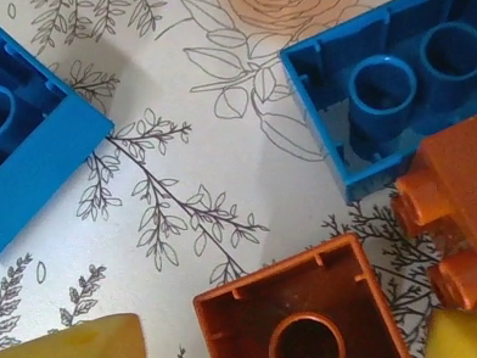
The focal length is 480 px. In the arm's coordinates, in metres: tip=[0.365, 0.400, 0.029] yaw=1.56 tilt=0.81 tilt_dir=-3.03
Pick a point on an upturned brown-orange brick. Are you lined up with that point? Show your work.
Upturned brown-orange brick: pixel (307, 348)
Where the gripper would land if lowered vertically: (285, 335)
Gap right in the picture ≈ 0.004 m
Gap up in the picture ≈ -0.003 m
Picture right, in the arm's axes = (cos(yaw), sin(yaw)) = (cos(1.56), sin(1.56)) = (0.011, 1.000)
Picture up, in the arm's axes = (-sin(yaw), cos(yaw)) = (-1.000, 0.011)
Move = gap right × picture right + gap up × picture up = 0.004 × (0.011, 1.000) + (-0.003) × (-1.000, 0.011) = (0.003, 0.004) m
Target = tip + move = (0.365, 0.400) + (0.003, 0.004) = (0.368, 0.404) m
Length of the move = √(0.003² + 0.004²) = 0.005 m
Lined up (within 0.02 m)? 0.005 < 0.02, so yes
